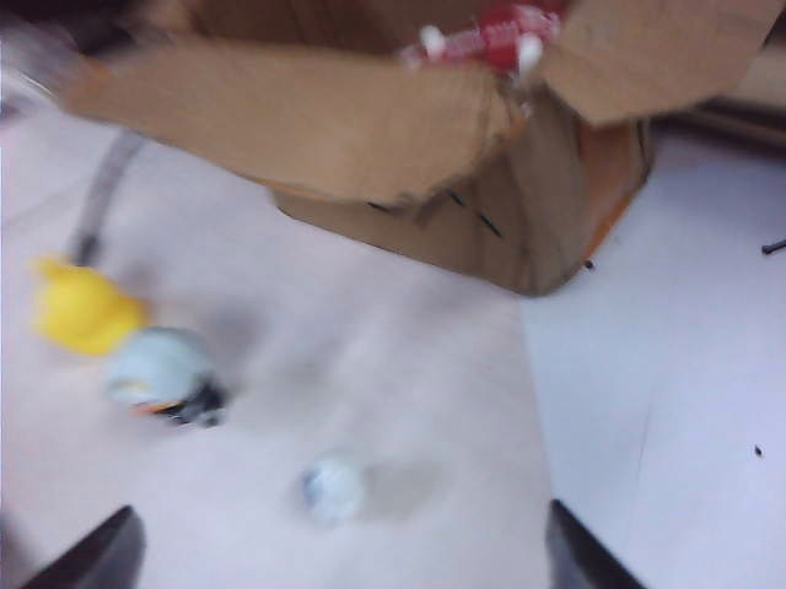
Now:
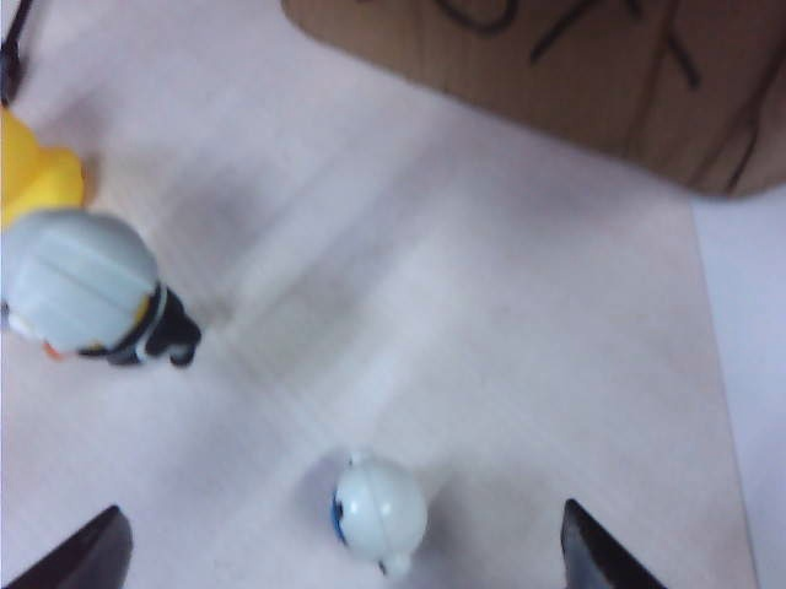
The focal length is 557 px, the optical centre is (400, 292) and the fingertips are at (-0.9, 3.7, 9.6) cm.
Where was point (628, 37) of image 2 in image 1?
[462, 216]
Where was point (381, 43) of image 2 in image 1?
[335, 221]
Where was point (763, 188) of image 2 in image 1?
[555, 288]
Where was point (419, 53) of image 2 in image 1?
[358, 226]
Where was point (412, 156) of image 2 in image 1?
[355, 285]
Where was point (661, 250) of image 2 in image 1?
[501, 328]
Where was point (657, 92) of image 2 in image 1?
[484, 242]
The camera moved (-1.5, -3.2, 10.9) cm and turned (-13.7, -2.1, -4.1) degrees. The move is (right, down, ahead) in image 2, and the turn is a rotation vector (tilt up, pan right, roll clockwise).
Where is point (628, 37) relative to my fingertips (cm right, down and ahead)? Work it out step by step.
Same point in image 1: (462, 216)
Lens distortion: small
Without the rotation = (462, 216) rotated by (13.7, 2.1, 4.1) degrees = (498, 78)
Parallax in x = 498 − 628 = -130 px
Pixels from centre = 498 − 400 = 98 px
Depth = (focal length × move right − pixels from centre × move ahead) / parallax = (557 × (-1.5) − 98 × 10.9) / (-130) = (-835.5 − 1068.2) / (-130) = -1903.7 / (-130) = 14.6 cm
Right of the camera = (x − centre x) × depth / focal length = (628 − 400) × 14.6 / 557 = 6.0 cm
Down from the camera = (y − centre y) × depth / focal length = (37 − 292) × 14.6 / 557 = -6.7 cm
Offset = (right, down, depth) − fingertips = (6.0, -6.7, 14.6) − (-0.9, 3.7, 9.6) = (6.9, -10.4, 5.0) cm
Would closing now pinch that exact spot? no
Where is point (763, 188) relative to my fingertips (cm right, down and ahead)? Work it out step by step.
Same point in image 1: (555, 288)
Lens distortion: small
Without the rotation = (555, 288) rotated by (13.7, 2.1, 4.1) degrees = (587, 164)
Parallax in x = 587 − 763 = -176 px
Pixels from centre = 587 − 400 = 187 px
Depth = (focal length × move right − pixels from centre × move ahead) / parallax = (557 × (-1.5) − 187 × 10.9) / (-176) = (-835.5 − 2038.3) / (-176) = -2873.8 / (-176) = 16.3 cm
Right of the camera = (x − centre x) × depth / focal length = (763 − 400) × 16.3 / 557 = 10.6 cm
Down from the camera = (y − centre y) × depth / focal length = (188 − 292) × 16.3 / 557 = -3.0 cm
Offset = (right, down, depth) − fingertips = (10.6, -3.0, 16.3) − (-0.9, 3.7, 9.6) = (11.5, -6.7, 6.7) cm
Would closing now pinch that exact spot? no
